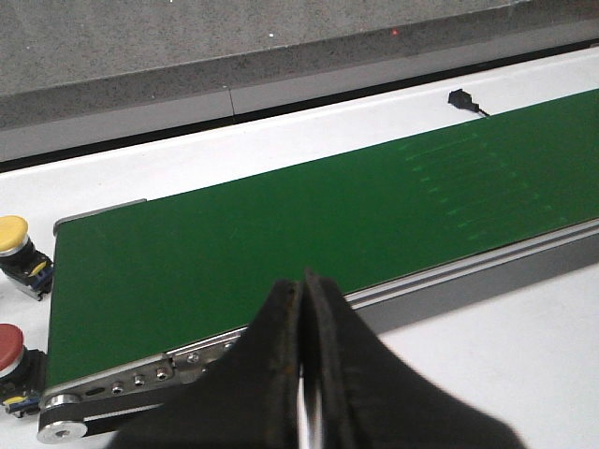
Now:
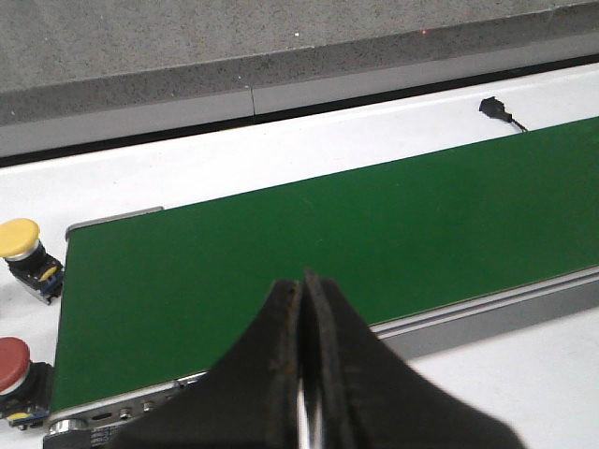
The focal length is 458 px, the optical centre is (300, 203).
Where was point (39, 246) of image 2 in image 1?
[29, 242]
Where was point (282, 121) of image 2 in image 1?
[261, 119]
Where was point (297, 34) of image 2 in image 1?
[271, 34]
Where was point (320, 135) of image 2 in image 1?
[298, 131]
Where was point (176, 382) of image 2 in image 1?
[165, 354]
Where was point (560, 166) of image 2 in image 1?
[521, 145]
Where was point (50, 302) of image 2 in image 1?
[41, 298]
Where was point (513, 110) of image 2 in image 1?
[479, 101]
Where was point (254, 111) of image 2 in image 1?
[233, 111]
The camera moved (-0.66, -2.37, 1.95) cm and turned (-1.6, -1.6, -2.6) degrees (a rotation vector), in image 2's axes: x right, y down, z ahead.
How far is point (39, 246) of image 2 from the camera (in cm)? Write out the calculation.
Same point in image 1: (29, 242)
Lens distortion: small
With the camera's turn undone = (29, 242) rotated by (1.6, 1.6, 2.6) degrees = (45, 217)
Disparity in y = 217 − 246 = -29 px
Pixels from centre = 217 − 203 = 14 px
Depth = (focal length × move down − pixels from centre × move ahead) / disparity = (458 × (-2.37) − 14 × 1.95) / (-29) = (-1085.46 − 27.3) / (-29) = -1112.76 / (-29) = 38.4 cm
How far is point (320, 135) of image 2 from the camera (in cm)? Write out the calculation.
Same point in image 1: (298, 131)
Lens distortion: small
With the camera's turn undone = (298, 131) rotated by (1.6, 1.6, 2.6) degrees = (314, 118)
Disparity in y = 118 − 135 = -17 px
Pixels from centre = 118 − 203 = -85 px
Depth = (focal length × move down − pixels from centre × move ahead) / disparity = (458 × (-2.37) − (-85) × 1.95) / (-17) = (-1085.46 − (-165.75)) / (-17) = -919.71 / (-17) = 54.1 cm
